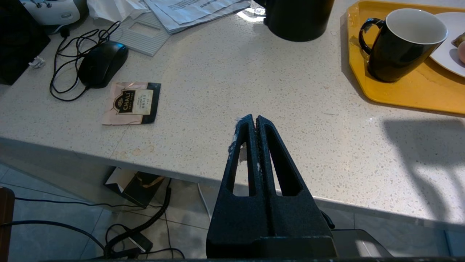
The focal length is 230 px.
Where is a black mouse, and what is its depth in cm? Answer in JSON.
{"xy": [104, 60], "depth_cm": 45.2}
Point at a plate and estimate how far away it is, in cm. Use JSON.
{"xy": [444, 55], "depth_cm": 45.0}
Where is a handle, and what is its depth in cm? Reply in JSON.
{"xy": [372, 21], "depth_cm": 40.4}
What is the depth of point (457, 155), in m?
0.358
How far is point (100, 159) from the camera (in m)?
0.393
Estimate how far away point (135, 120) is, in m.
0.407
